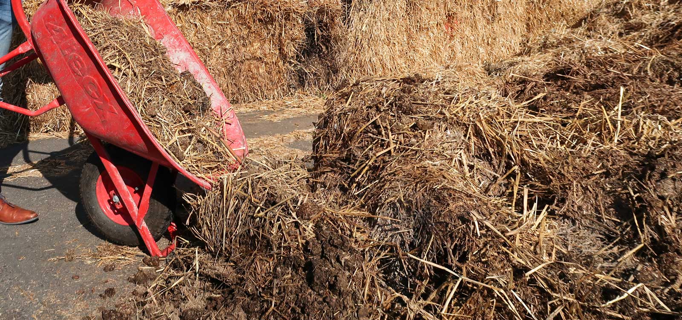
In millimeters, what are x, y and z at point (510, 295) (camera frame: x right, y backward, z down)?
(811, -2170, 646)

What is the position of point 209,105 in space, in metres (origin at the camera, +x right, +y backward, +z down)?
(-1.00, -3.46, -0.41)

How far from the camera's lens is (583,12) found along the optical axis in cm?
787

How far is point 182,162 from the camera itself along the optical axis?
302cm

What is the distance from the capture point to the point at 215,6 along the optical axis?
629 centimetres

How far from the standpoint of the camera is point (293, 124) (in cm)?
599

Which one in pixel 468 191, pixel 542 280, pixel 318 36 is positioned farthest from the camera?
pixel 318 36

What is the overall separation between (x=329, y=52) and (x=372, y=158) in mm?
4258

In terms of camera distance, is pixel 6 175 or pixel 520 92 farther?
pixel 6 175

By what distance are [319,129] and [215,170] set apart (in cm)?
80

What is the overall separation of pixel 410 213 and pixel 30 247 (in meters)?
2.88

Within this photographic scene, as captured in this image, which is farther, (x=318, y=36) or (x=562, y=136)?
(x=318, y=36)

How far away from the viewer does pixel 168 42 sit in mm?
3625

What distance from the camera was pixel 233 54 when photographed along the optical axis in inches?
260

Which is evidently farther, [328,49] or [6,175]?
[328,49]

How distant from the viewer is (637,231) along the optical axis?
93.4 inches

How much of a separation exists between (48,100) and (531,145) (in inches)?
226

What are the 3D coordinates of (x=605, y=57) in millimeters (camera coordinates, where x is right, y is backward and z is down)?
(2292, -3930, -887)

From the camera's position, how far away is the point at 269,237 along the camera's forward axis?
2676mm

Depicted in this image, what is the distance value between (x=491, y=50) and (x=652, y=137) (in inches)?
210

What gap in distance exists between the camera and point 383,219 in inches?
102

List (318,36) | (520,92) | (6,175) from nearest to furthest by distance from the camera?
(520,92) < (6,175) < (318,36)

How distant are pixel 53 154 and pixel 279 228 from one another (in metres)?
3.74
